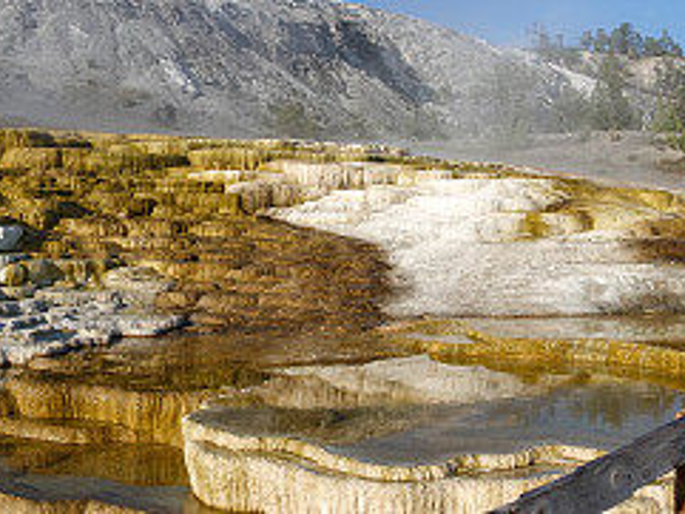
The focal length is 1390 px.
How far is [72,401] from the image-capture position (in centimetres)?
1035

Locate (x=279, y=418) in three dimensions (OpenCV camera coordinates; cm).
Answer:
(-38, 102, 879)

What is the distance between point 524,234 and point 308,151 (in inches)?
267

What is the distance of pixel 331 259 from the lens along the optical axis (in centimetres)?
1697

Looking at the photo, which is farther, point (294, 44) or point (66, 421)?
point (294, 44)

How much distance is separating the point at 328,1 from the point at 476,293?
199 feet

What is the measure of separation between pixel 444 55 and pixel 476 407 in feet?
219

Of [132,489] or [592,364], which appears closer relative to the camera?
[132,489]

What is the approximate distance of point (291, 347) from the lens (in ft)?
41.7

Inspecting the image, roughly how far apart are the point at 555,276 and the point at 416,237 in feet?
9.18

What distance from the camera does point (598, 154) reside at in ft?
135

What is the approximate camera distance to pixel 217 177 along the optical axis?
20.9m

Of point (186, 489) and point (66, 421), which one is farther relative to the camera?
point (66, 421)

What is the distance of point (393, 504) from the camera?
22.7 feet

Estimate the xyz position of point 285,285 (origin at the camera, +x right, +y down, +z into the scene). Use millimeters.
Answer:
(-623, 322, 15851)

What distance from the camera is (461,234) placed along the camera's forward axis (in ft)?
58.6

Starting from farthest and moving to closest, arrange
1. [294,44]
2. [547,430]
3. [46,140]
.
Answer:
[294,44] → [46,140] → [547,430]

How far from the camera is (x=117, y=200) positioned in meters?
19.2

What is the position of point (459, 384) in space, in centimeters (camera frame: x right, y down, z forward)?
(88, 96, 1036)

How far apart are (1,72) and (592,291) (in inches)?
1486

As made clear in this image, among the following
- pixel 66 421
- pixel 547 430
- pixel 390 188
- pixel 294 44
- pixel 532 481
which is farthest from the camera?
pixel 294 44

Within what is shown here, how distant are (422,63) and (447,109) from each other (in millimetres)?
7250

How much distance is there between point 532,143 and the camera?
44.5 metres
